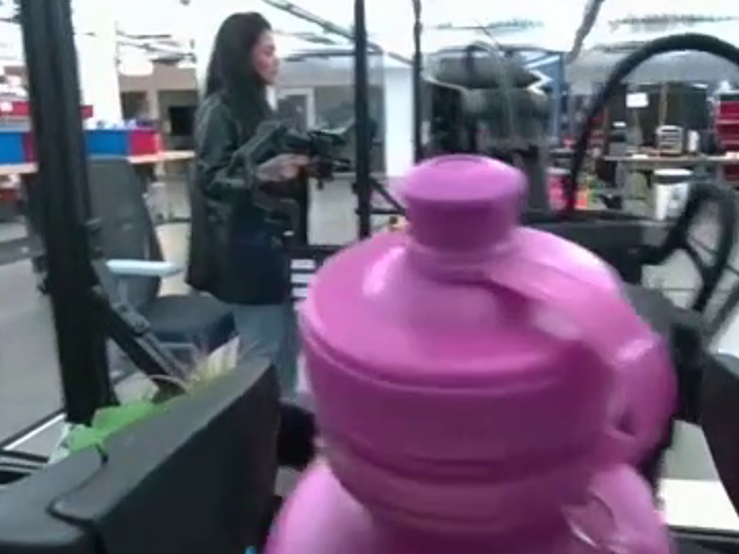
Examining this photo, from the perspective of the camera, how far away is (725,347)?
3375mm

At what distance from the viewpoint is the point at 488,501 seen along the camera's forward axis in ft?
0.279

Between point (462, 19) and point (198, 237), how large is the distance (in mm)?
4168

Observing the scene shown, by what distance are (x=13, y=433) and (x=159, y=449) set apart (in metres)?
3.065

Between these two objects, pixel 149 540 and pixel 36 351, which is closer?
pixel 149 540

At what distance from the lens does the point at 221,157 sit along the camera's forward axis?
1997mm

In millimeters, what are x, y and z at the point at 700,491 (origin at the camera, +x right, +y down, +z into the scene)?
(330, 213, 634)

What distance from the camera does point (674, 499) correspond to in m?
0.625

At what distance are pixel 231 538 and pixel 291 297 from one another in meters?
1.985

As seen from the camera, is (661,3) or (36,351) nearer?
(36,351)

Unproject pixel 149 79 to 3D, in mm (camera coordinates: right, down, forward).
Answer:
(-1751, -1594, 5533)

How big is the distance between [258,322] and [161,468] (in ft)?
6.462

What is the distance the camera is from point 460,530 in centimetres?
8.7

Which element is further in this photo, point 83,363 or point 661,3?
point 661,3

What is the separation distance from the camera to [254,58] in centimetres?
204.6

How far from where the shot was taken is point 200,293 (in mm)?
2130

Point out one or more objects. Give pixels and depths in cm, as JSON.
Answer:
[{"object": "person", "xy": [243, 151], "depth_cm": 193.9}]

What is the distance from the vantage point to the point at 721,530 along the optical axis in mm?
566
